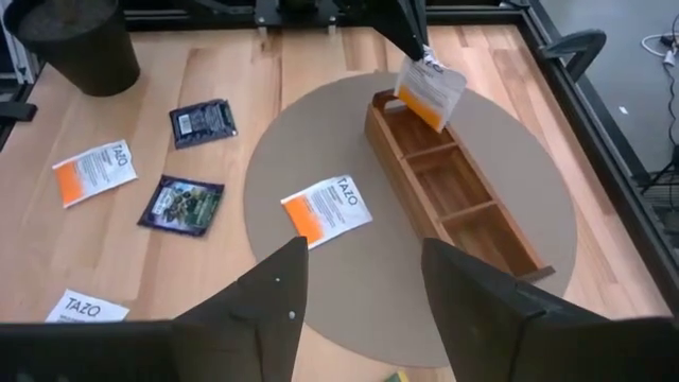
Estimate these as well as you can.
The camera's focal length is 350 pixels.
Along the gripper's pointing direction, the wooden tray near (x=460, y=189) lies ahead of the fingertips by 27.4 cm.
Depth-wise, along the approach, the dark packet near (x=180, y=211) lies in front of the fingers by 24.7 cm.
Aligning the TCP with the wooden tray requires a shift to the right.
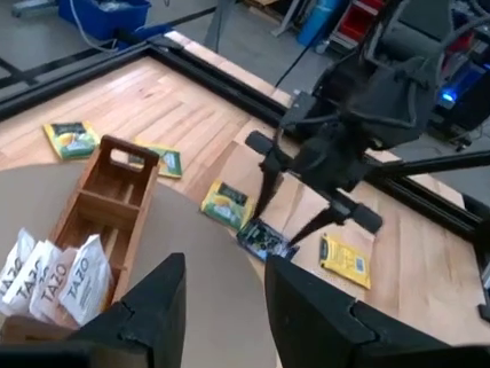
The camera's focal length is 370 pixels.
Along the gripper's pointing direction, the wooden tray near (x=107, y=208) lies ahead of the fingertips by 26.7 cm.
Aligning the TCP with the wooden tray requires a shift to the left.
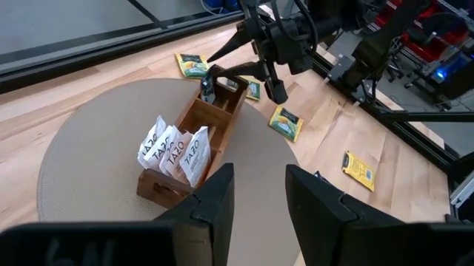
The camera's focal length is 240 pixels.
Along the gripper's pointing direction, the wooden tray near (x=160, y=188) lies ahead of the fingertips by 14.2 cm.
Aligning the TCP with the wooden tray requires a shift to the left.
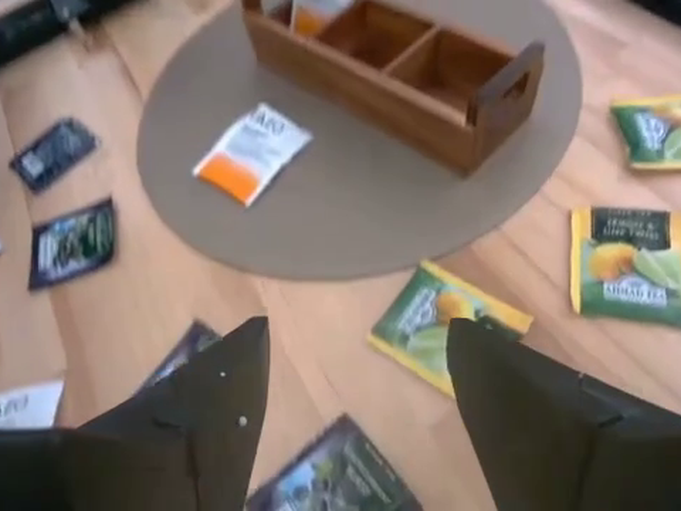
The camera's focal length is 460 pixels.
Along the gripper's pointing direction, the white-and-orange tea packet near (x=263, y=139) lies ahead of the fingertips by 29.5 cm.
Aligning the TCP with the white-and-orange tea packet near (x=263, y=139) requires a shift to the left.
